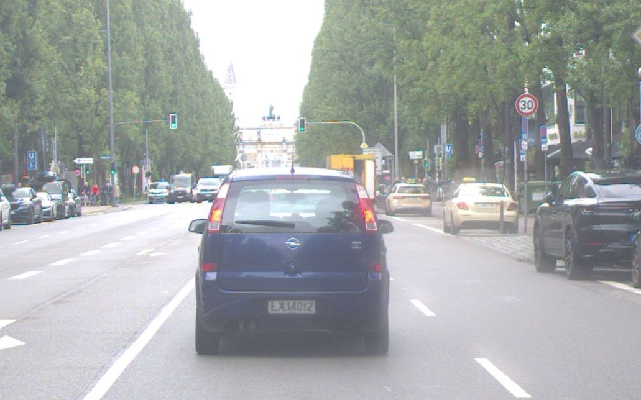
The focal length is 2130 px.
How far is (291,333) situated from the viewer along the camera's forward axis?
18.2 meters

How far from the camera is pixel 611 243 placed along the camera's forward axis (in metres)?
31.6

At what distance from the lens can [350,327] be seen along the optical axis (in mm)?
17891

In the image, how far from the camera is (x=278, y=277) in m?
17.4

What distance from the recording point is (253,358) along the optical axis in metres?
17.7

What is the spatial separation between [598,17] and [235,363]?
38.7 meters

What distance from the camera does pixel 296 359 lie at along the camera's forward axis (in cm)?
1785

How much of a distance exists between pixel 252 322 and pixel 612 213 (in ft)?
48.9

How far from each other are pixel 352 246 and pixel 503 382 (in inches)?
81.6

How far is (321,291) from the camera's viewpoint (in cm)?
1740

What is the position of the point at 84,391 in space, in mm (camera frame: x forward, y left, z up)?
(14975, 1660, -1343)

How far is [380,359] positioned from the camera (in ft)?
58.2

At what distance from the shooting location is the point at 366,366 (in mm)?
17352

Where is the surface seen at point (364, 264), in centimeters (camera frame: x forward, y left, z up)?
(1741, -36, -53)

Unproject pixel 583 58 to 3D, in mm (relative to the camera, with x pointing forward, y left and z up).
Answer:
(62822, -7739, 4147)
